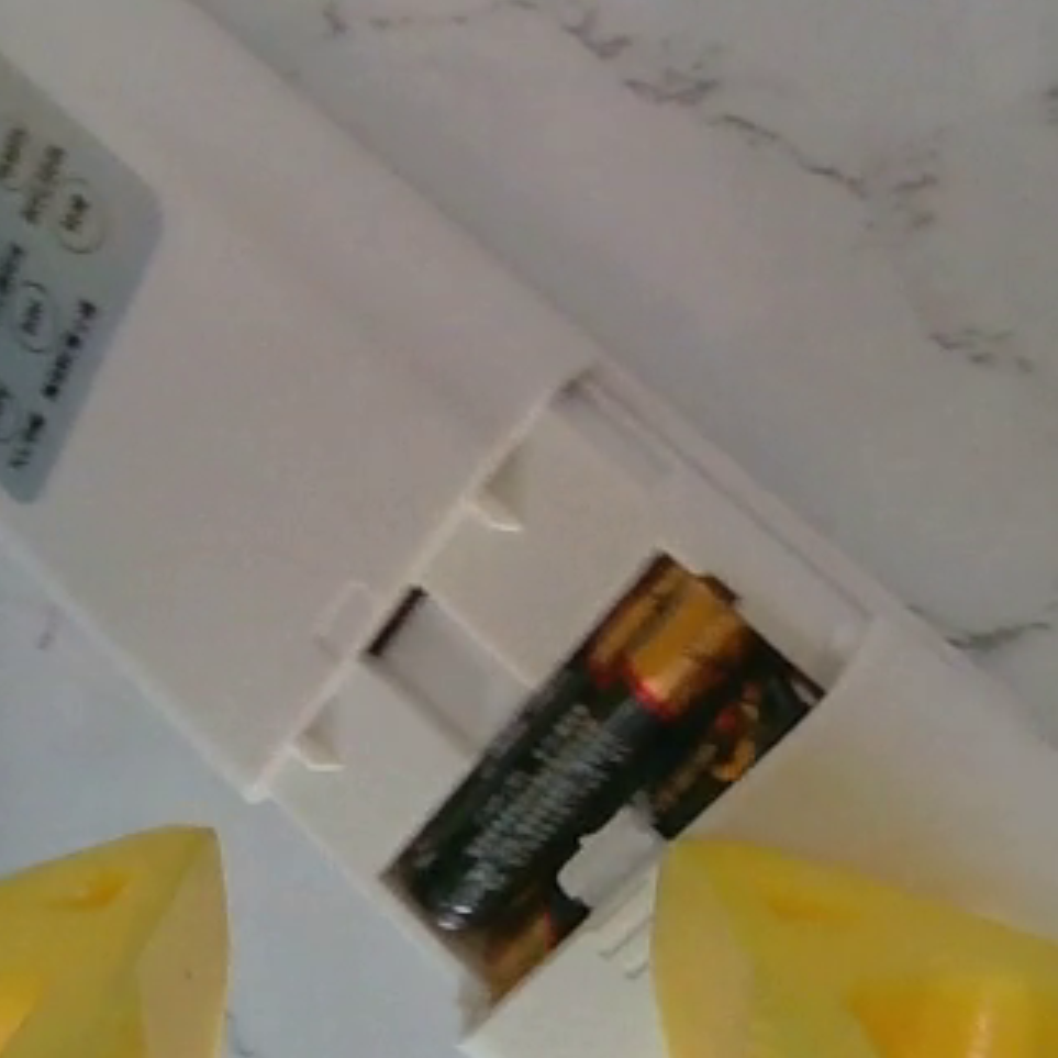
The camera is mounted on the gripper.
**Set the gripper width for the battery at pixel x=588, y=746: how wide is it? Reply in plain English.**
Approximately 1.0 centimetres.

